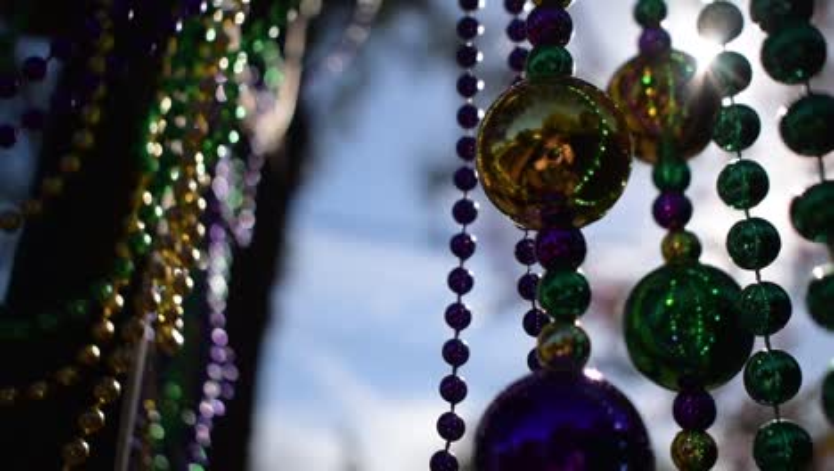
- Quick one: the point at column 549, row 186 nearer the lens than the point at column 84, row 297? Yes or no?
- yes
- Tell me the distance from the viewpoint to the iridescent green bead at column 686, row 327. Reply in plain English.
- The distance between the lens and the iridescent green bead at column 686, row 327 is 0.459 m.
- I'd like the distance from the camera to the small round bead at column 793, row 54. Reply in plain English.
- The small round bead at column 793, row 54 is at a depth of 0.428 m.
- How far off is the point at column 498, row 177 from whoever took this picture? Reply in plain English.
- Along the camera's viewing axis, the point at column 498, row 177 is 0.427 m out.
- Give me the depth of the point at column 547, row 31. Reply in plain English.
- Measured from the camera, the point at column 547, row 31 is 0.444 m away.
